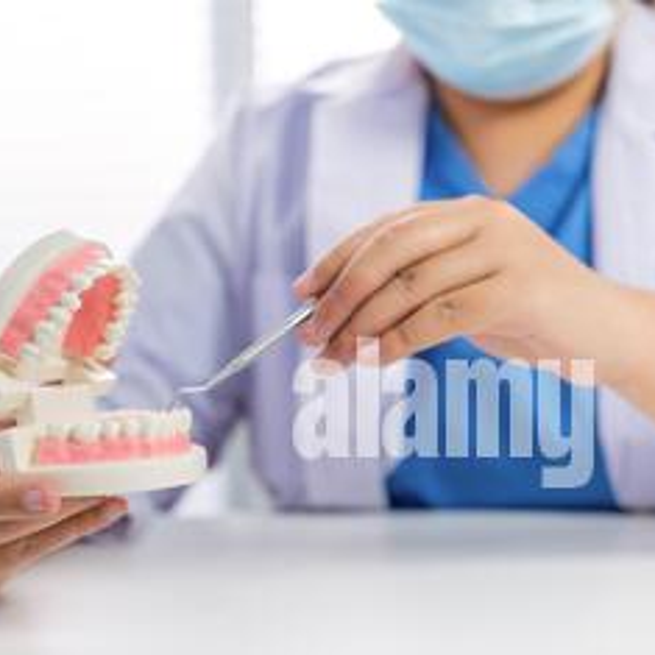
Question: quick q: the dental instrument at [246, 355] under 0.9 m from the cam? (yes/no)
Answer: no

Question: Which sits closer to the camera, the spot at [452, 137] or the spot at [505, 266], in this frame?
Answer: the spot at [505, 266]

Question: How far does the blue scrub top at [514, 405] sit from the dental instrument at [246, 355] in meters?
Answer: 0.42 m

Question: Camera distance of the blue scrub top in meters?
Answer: 1.83 m

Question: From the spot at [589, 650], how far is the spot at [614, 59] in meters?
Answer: 0.62 m

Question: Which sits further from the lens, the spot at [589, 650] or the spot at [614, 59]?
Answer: the spot at [614, 59]

